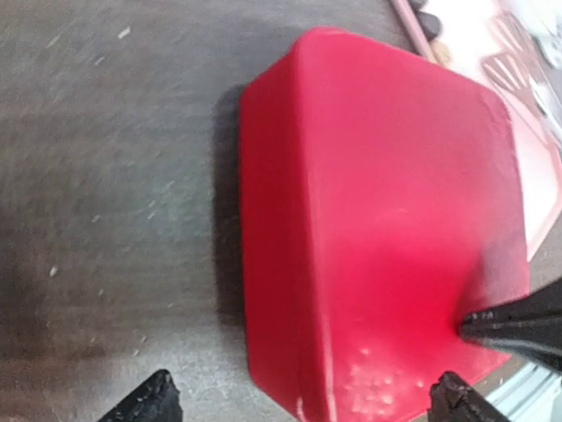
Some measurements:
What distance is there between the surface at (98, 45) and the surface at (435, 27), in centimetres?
26 centimetres.
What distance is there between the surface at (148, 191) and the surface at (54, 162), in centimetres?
5 centimetres.
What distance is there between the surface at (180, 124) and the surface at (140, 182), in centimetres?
4 centimetres.
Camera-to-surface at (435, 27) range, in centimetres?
27 centimetres.
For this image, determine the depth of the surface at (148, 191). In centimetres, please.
17 centimetres.
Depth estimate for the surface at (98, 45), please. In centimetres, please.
16 centimetres.
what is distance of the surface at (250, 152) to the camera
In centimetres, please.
18 centimetres.
